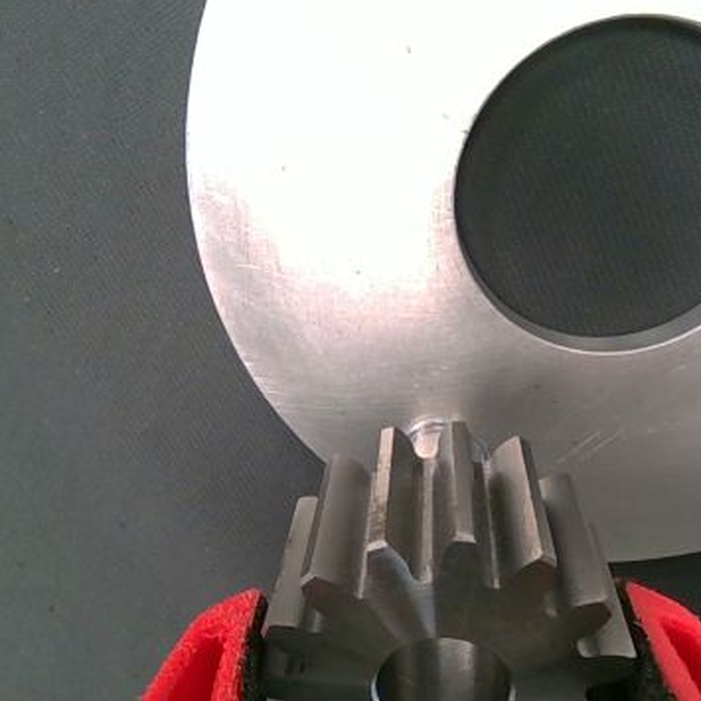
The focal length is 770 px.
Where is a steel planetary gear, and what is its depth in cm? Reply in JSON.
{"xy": [445, 624], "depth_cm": 8.0}
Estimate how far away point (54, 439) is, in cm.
15.5
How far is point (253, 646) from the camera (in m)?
0.084
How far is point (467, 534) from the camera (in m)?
0.076
